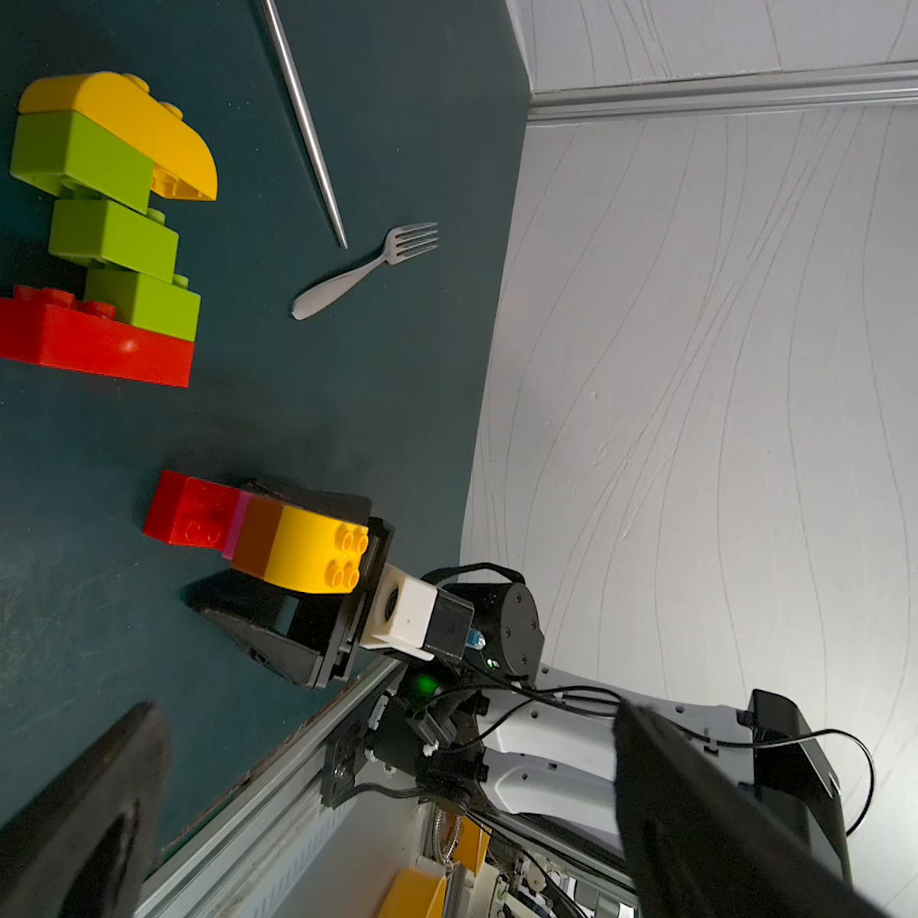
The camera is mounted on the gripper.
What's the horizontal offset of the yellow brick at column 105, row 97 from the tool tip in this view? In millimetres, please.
Left: 98 mm.
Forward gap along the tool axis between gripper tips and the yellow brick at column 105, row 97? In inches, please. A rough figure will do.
6 in.
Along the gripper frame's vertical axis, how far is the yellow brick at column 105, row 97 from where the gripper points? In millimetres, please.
Up: 107 mm.
